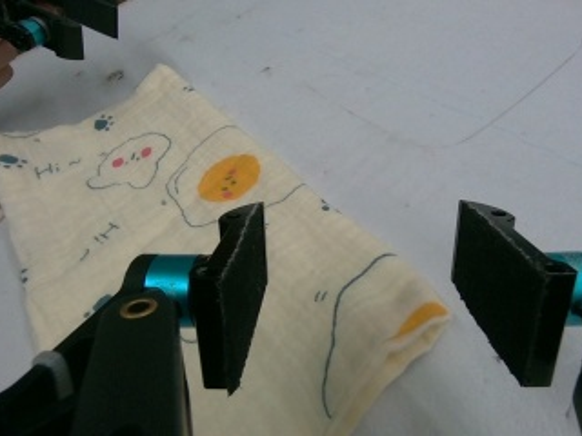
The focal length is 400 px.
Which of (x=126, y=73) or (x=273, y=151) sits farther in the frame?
(x=126, y=73)

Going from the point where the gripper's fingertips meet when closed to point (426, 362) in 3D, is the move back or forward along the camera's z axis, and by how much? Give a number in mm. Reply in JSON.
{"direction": "forward", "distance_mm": 28}

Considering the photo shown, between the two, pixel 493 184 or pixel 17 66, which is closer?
pixel 493 184

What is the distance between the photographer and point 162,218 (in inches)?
8.98

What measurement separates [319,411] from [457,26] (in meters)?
0.266

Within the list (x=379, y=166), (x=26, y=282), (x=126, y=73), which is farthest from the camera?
(x=126, y=73)

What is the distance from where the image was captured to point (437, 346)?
0.141 m

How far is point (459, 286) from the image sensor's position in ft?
0.330

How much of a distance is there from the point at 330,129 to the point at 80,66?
30.5cm

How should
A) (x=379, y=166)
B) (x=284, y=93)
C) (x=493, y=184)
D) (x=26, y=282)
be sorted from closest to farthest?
(x=493, y=184) → (x=379, y=166) → (x=26, y=282) → (x=284, y=93)

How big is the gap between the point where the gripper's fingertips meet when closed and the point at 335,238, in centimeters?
7.3

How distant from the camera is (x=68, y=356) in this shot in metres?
0.067

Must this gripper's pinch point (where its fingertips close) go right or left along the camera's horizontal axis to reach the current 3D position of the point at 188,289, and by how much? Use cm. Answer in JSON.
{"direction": "left", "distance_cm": 3.6}

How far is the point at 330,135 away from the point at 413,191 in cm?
6.8

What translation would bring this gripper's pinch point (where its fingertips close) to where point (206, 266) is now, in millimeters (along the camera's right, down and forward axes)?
(-33, 3, -35)

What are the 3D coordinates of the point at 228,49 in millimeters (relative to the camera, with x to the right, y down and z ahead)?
(-53, -144, 343)

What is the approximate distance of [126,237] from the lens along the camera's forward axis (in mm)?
227

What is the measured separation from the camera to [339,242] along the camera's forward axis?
18.2 centimetres

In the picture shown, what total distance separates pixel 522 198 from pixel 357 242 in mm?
76

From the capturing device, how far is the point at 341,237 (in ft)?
0.603

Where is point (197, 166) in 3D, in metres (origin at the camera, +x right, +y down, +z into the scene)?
(-0.057, -0.032, 0.250)

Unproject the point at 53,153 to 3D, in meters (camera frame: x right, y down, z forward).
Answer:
(-0.178, -0.049, 0.310)

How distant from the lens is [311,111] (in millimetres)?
253

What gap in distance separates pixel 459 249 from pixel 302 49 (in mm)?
252

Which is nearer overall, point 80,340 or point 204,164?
point 80,340

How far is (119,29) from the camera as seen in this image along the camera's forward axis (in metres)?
0.446

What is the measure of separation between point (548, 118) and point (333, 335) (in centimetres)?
15.6
